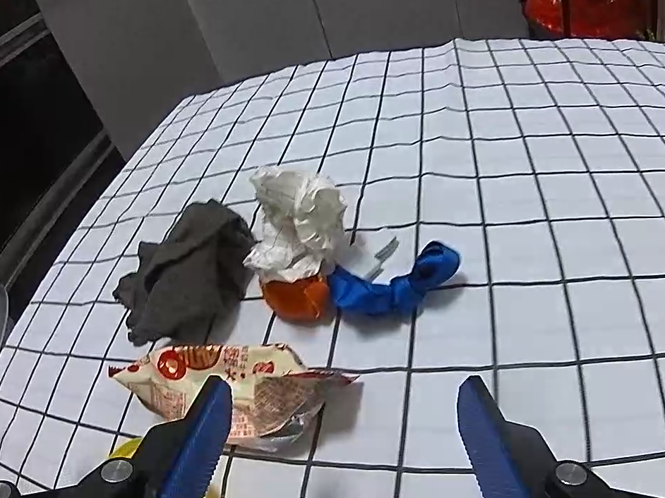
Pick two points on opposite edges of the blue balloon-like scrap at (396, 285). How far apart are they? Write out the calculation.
Actual size ≈ 6.2 cm
Edge pixels: (333, 304), (458, 268)
Apparent size = √((458 − 333)² + (304 − 268)²) = 130 px
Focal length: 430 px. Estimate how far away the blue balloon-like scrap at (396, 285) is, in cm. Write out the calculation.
Depth = focal length × actual size ÷ apparent size = 430 × 6.2 ÷ 130 = 20.5 cm
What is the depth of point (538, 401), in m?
0.166
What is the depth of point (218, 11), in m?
0.982
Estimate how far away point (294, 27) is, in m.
1.004
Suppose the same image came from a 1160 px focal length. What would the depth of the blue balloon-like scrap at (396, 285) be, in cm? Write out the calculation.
Depth = focal length × actual size ÷ apparent size = 1160 × 6.2 ÷ 130 = 55.3 cm
